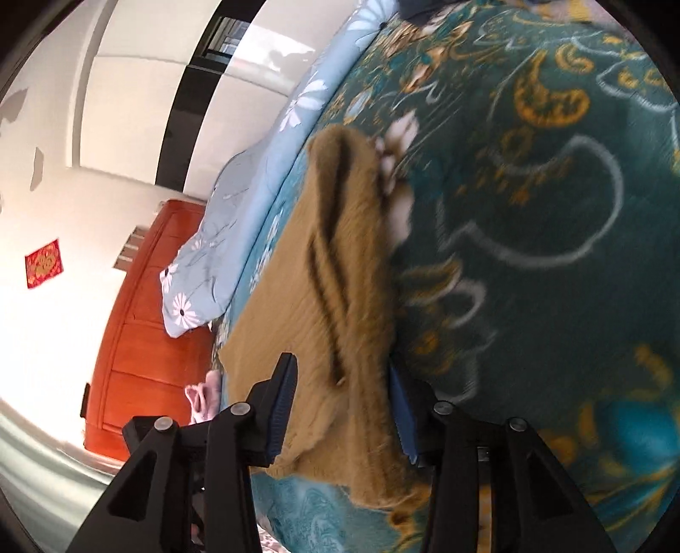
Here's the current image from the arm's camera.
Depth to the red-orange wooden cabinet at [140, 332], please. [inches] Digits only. 38
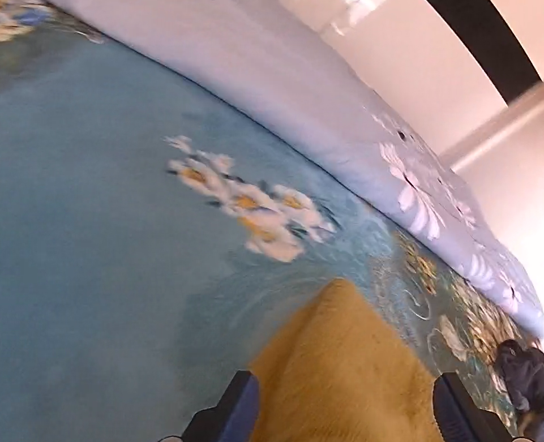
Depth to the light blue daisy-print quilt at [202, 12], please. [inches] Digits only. 21
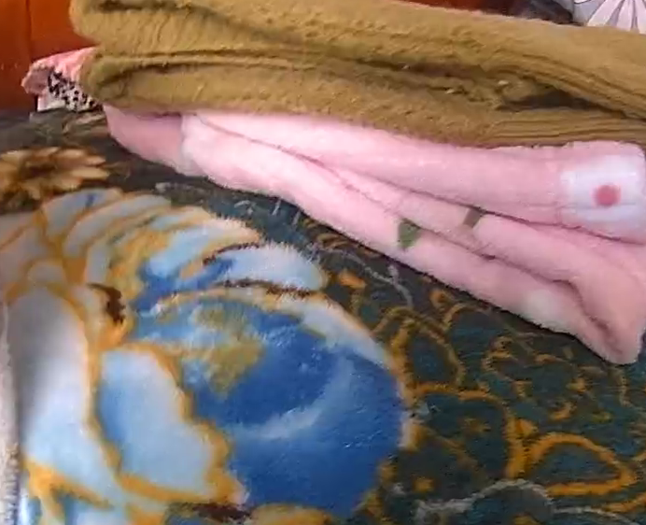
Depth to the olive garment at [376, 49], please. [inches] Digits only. 8
